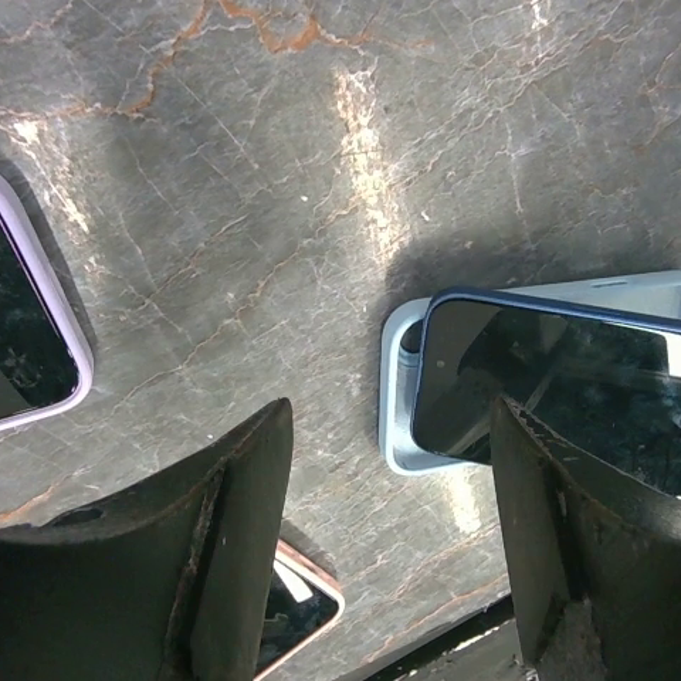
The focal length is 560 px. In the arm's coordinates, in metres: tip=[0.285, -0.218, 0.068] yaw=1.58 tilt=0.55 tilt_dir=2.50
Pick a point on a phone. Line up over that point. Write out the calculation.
Phone: pixel (661, 396)
Spot straight below the gripper: (334, 327)
Gap right in the image ≈ 0.095 m
Gap up in the image ≈ -0.015 m
Image right, in the arm's axes = (cos(yaw), sin(yaw)) = (cos(1.58), sin(1.58)) = (-0.009, 1.000)
Image up, in the arm's axes = (-sin(yaw), cos(yaw)) = (-1.000, -0.009)
Move = gap right × image right + gap up × image up = 0.095 × (-0.009, 1.000) + (-0.015) × (-1.000, -0.009) = (0.014, 0.095) m
Target = tip + move = (0.285, -0.218) + (0.014, 0.095) = (0.299, -0.123) m
Length of the move = √(0.014² + 0.095²) = 0.096 m
Already lined up (within 0.02 m)? 0.096 ≥ 0.02, so no
